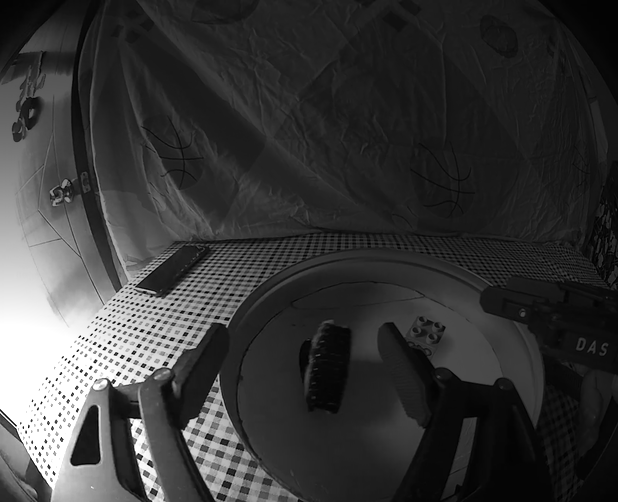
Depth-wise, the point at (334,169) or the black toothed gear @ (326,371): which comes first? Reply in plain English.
The black toothed gear @ (326,371) sits closer.

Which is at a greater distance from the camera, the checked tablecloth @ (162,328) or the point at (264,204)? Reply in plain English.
The point at (264,204), by depth.

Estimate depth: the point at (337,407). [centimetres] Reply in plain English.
Looks like 14.6 centimetres.

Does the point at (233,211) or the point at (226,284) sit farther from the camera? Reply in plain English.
The point at (233,211) sits farther back.

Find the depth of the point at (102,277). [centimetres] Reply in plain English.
Approximately 49.2 centimetres.

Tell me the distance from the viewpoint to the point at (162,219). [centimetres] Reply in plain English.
Maybe 45.2 centimetres.

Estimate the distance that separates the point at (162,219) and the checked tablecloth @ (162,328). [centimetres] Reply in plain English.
Roughly 29.6 centimetres in a straight line.

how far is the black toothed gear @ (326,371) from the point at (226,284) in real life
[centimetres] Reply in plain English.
Around 22.9 centimetres.

